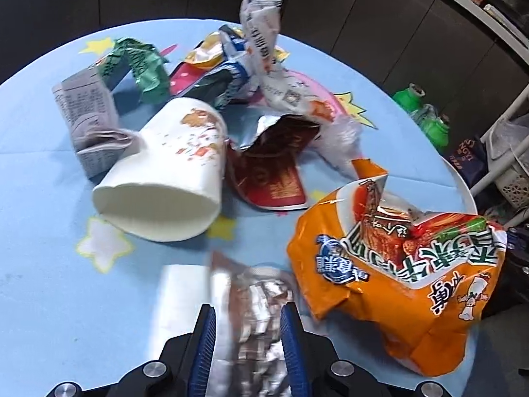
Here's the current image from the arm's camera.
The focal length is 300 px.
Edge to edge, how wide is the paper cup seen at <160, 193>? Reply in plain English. Around 9cm across.
